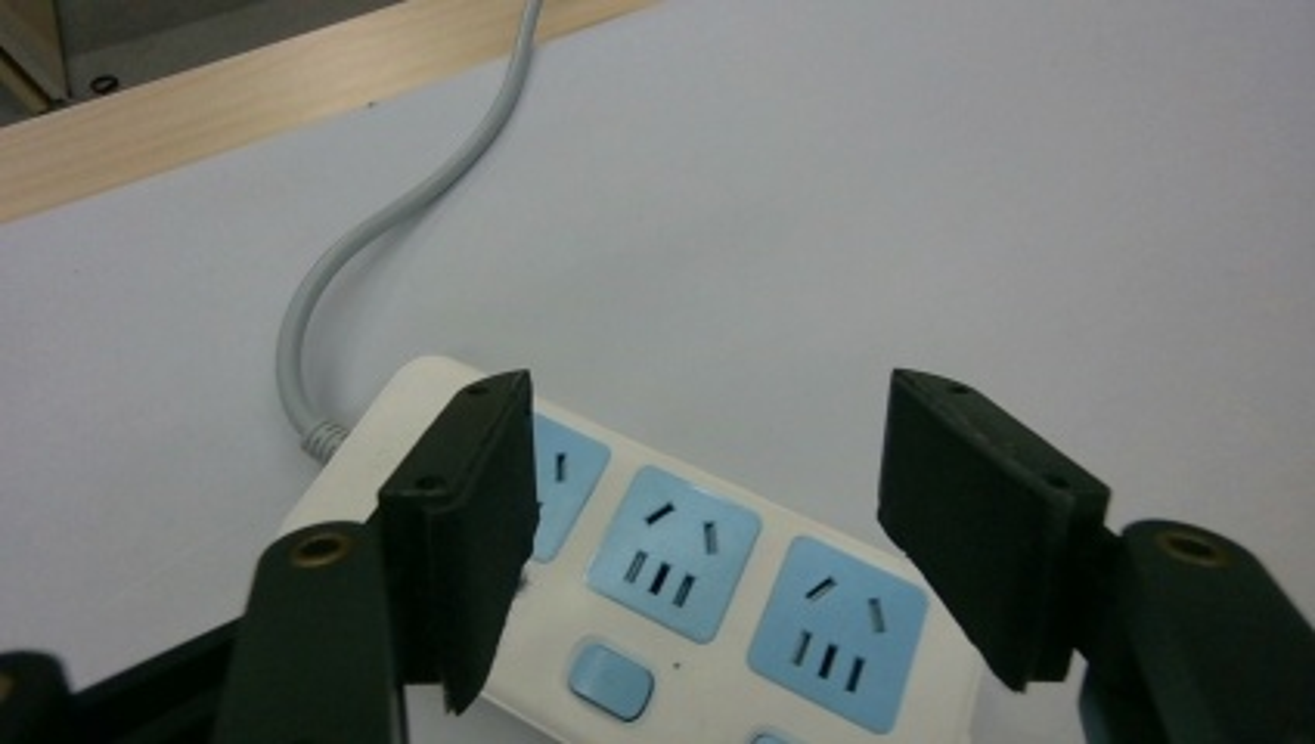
Query: the blue switch button at (609,677), width
Reply in plain English.
Result: To grasp the blue switch button at (609,677), the gripper must open about 0.4 in.
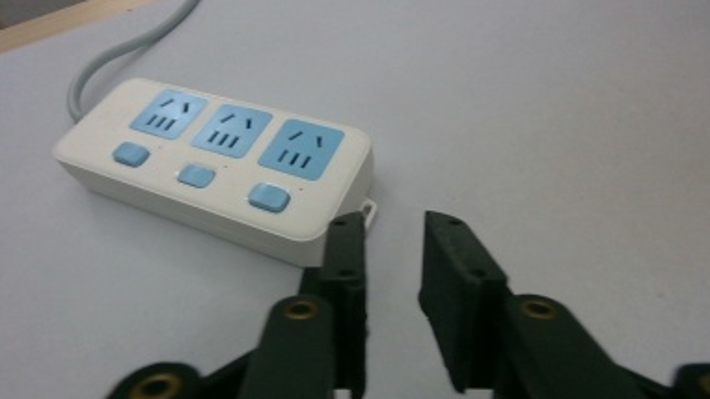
Query: the power strip at (250,170), width
Reply in plain English.
Result: To grasp the power strip at (250,170), the gripper must open about 2.9 in.
